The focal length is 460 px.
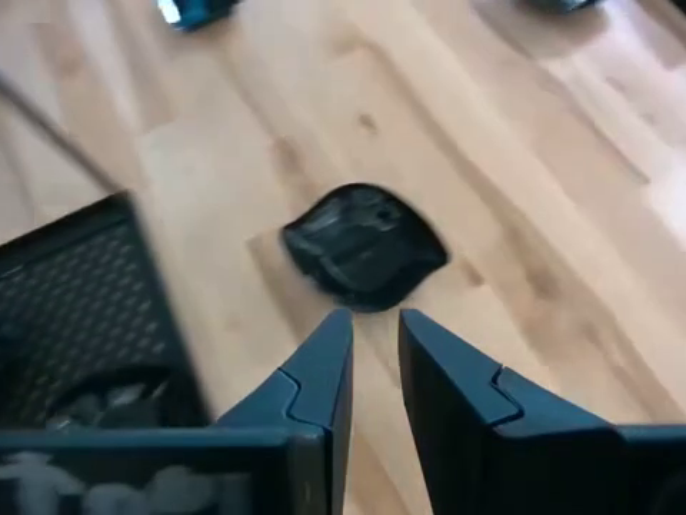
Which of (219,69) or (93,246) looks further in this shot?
(219,69)

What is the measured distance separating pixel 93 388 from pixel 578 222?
0.343 m

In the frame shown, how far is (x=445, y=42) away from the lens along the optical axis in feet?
1.275

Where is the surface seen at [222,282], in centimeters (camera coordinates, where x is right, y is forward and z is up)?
(-8.5, 32.9, -1.8)

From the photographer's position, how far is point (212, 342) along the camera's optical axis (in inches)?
12.40

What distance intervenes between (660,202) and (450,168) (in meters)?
0.149

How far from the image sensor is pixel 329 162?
356 mm

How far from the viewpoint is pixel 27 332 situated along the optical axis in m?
0.324

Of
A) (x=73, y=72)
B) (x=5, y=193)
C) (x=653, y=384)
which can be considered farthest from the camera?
(x=73, y=72)

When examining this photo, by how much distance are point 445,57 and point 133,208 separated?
0.277m

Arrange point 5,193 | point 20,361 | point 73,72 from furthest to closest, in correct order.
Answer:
point 73,72 → point 5,193 → point 20,361

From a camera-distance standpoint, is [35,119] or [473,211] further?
[35,119]

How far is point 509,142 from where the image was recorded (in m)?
0.352

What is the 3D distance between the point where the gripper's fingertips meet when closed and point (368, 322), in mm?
205

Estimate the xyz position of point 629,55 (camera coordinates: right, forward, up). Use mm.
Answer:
(232, 372, 163)

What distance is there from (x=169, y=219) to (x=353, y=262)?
0.482ft

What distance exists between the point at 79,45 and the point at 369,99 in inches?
10.69

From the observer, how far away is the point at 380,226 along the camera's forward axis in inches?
12.27

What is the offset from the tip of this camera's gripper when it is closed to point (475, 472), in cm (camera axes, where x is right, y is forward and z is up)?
(0.9, -4.1, -1.3)

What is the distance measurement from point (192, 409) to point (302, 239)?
130 mm

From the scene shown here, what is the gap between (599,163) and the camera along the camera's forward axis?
13.43 inches

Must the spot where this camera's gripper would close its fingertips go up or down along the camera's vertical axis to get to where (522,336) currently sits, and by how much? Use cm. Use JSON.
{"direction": "down", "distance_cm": 3.3}

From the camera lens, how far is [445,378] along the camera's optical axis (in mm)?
77

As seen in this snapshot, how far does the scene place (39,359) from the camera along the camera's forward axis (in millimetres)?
317

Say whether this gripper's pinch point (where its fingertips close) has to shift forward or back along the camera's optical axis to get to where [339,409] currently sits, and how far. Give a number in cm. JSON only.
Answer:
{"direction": "back", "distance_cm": 3.7}

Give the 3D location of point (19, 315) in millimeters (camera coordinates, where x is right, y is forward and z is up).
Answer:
(-232, 329, -42)

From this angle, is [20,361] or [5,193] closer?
[20,361]
